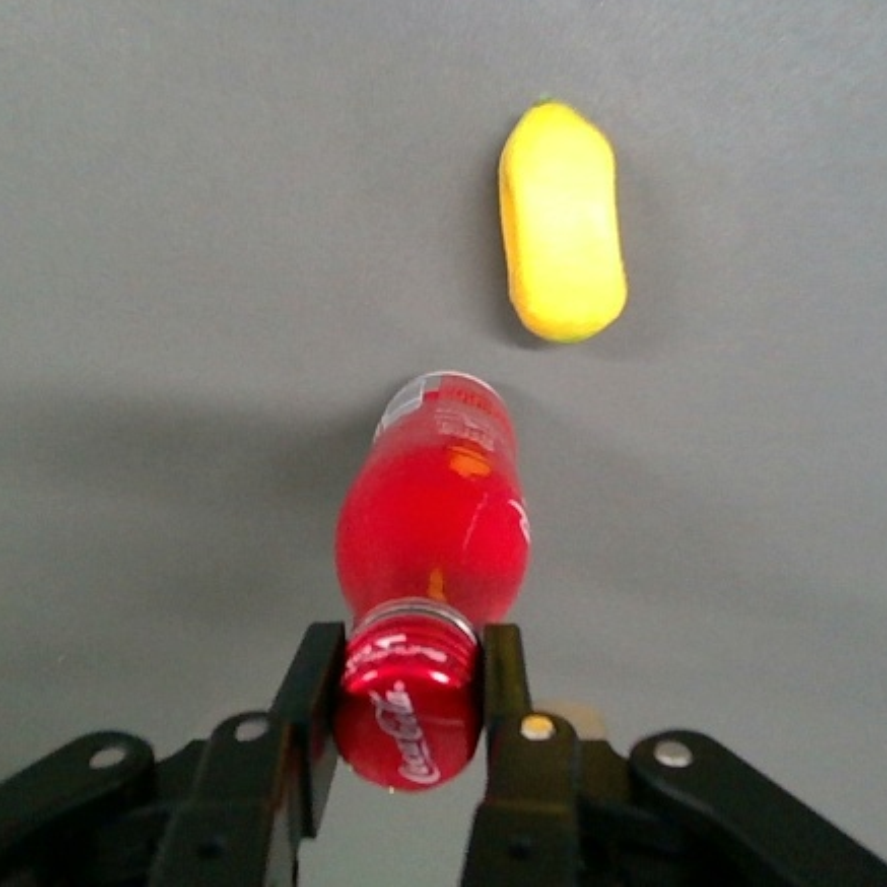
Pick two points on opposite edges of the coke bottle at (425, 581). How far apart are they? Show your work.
Real size: about 4.4 cm
Opposite edges: (339, 581), (520, 581)
Size in pixels = 520 - 339 = 181 px
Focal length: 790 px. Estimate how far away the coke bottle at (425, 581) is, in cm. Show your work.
Distance = focal length * real size / size in pixels = 790 * 4.4 / 181 = 19.2 cm
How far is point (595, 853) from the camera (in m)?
0.077
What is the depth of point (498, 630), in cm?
14.4
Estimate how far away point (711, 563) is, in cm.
35.1
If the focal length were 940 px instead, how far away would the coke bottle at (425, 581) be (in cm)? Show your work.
Distance = focal length * real size / size in pixels = 940 * 4.4 / 181 = 22.9 cm
